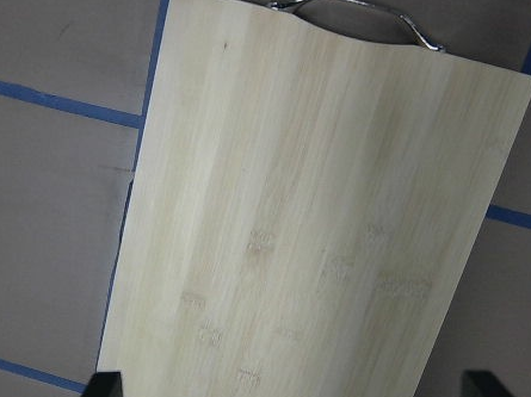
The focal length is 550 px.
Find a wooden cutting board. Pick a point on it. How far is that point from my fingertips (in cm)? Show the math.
Where the fingertips would meet: pixel (287, 386), depth ≈ 16.0 cm
Wooden cutting board: pixel (319, 167), depth ≈ 38.1 cm
Ahead = object depth - fingertip depth = 38.1 - 16.0 = 22.1 cm
Right of the fingertips ≈ 3.9 cm
Down from the fingertips ≈ -7.2 cm
Total distance = sqrt(ahead^2 + right^2 + down^2) = sqrt(22.1^2 + 3.9^2 + (-7.2)^2) = 23.6 cm
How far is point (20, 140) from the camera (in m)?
0.417
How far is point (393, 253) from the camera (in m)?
0.390
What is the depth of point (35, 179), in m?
0.424
